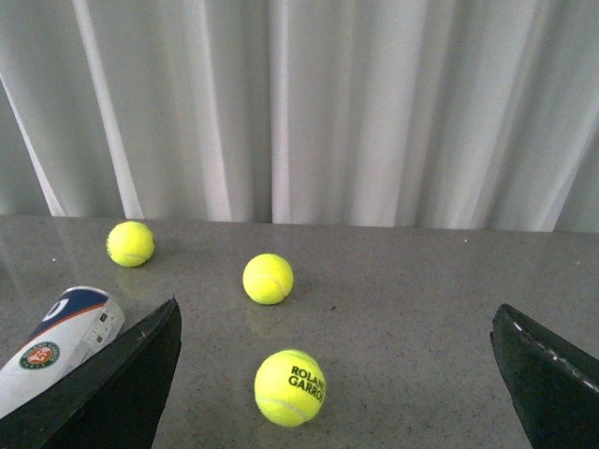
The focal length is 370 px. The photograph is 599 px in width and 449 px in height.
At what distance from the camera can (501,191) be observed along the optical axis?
711 mm

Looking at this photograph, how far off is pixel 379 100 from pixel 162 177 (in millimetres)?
410

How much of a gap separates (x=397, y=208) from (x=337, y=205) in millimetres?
115

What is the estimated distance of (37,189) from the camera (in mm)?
718

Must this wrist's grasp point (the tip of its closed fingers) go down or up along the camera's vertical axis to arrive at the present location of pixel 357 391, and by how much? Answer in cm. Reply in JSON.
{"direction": "down", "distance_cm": 15.0}

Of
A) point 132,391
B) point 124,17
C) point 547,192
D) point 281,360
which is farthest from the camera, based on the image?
point 547,192

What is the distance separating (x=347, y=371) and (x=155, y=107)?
515 mm

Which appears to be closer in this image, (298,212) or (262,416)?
(262,416)

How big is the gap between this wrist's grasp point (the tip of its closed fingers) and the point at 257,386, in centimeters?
28.0

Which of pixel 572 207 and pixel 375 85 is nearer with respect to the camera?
pixel 375 85

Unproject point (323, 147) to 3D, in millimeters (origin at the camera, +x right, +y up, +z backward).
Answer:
(41, 144, -654)

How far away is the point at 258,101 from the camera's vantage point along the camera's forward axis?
2.047 ft

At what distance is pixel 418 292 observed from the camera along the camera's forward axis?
1.781 feet

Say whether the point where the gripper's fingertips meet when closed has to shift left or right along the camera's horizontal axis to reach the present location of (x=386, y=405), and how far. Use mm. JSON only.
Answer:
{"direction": "right", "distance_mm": 81}

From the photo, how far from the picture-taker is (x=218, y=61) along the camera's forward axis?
1.805 feet

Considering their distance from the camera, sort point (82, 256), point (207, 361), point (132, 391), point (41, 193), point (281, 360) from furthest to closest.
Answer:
point (41, 193), point (82, 256), point (207, 361), point (281, 360), point (132, 391)

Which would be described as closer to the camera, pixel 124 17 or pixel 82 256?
pixel 124 17

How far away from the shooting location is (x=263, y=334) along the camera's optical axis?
464mm

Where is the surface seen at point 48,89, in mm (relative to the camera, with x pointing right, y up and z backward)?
(-413, 230, -606)

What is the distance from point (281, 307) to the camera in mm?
508

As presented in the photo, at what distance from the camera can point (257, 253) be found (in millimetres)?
620

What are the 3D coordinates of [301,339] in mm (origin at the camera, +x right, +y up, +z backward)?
(2, -136, -459)

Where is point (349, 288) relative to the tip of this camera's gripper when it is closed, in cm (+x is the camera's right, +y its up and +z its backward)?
(6.5, -6.4, -44.5)

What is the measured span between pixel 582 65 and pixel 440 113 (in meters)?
0.209

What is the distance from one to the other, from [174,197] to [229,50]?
30.3 cm

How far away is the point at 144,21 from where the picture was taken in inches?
21.79

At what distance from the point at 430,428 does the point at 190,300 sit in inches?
13.14
